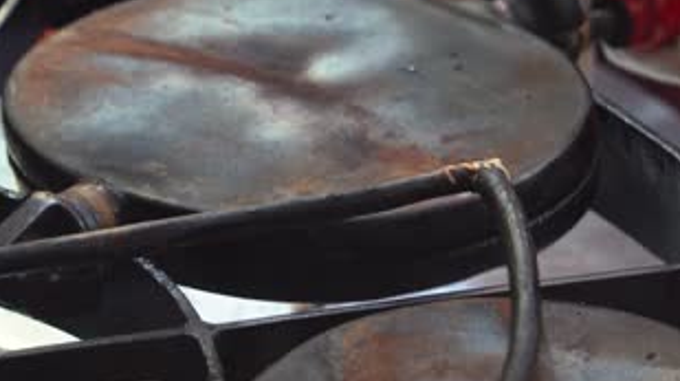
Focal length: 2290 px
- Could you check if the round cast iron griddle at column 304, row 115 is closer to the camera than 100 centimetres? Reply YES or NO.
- YES
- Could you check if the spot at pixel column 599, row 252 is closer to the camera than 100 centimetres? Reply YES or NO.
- YES
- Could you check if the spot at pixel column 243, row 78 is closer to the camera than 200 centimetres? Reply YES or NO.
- YES
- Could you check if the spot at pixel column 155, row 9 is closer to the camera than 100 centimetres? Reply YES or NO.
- YES
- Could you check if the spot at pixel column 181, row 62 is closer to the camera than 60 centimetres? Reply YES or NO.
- NO
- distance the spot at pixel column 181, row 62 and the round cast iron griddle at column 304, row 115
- 5.1 centimetres
